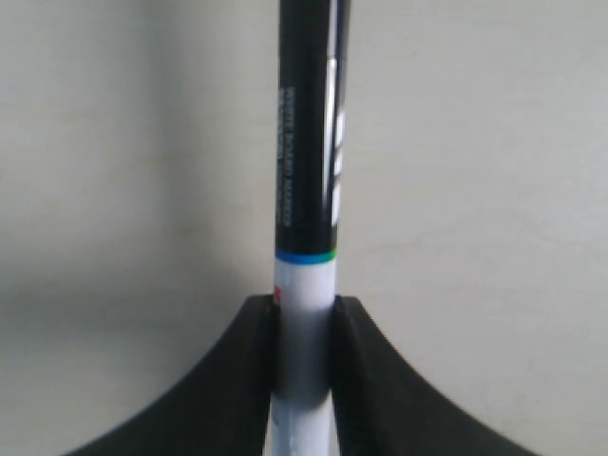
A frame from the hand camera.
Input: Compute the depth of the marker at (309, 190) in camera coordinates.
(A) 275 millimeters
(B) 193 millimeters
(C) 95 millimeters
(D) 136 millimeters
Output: (C)
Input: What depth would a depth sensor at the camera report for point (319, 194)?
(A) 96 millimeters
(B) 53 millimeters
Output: (A)
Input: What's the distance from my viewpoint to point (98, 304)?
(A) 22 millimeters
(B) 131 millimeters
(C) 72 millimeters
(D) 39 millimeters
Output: (B)
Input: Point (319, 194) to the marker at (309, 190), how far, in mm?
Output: 2 millimeters
